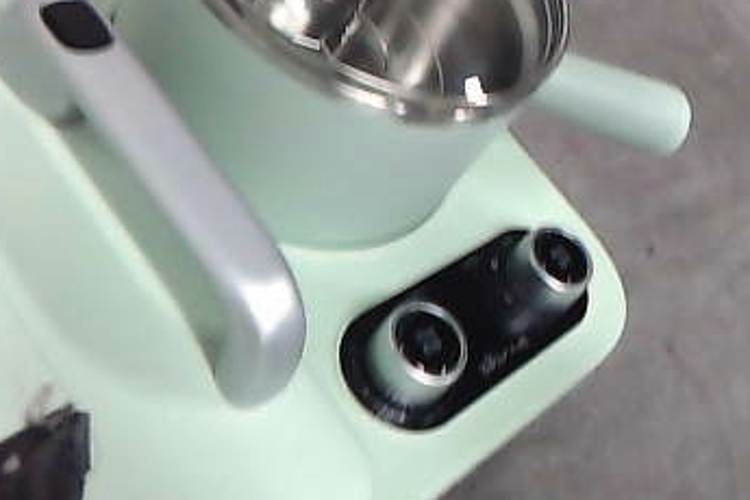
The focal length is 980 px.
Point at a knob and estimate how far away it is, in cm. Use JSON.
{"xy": [416, 353], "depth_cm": 35.0}
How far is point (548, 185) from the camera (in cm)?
47.5
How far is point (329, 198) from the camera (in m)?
0.354
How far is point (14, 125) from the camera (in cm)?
30.9
